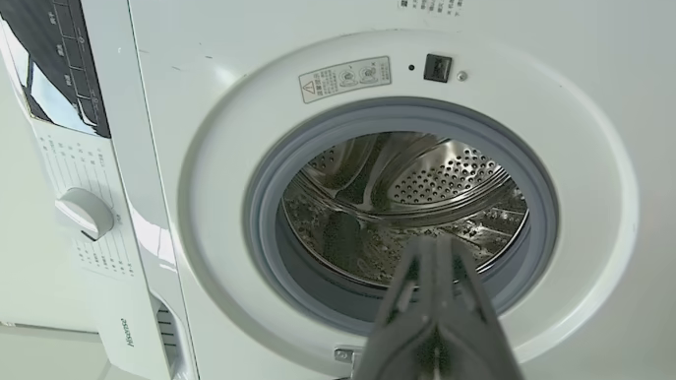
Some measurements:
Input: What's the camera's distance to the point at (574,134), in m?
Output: 0.434 metres
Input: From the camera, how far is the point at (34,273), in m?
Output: 1.384 metres
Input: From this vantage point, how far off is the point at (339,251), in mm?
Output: 755 millimetres
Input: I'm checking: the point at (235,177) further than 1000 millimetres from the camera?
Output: no
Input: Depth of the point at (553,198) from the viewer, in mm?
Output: 478 millimetres
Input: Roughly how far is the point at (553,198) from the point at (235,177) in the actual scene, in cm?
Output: 32.4 centimetres
